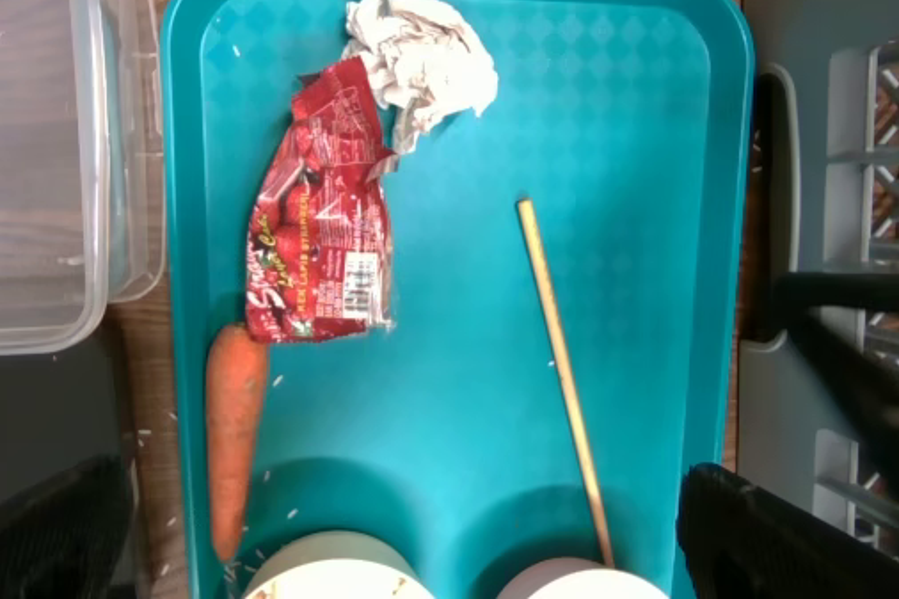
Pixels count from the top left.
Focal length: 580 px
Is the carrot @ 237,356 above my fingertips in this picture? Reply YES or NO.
YES
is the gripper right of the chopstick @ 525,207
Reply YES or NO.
NO
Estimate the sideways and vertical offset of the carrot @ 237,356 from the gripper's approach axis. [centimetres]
Left 8.1 centimetres, down 8.2 centimetres
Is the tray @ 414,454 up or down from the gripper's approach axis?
Down
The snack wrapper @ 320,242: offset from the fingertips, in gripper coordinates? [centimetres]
Left 4.2 centimetres, down 3.4 centimetres, forward 18.9 centimetres
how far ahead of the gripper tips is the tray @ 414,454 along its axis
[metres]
0.178 metres
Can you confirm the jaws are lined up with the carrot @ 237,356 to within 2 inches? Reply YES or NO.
NO
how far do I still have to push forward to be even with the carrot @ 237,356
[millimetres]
162 millimetres
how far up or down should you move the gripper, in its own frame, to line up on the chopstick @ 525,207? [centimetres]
Down 2.9 centimetres
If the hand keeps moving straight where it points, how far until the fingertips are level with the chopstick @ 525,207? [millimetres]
226 millimetres
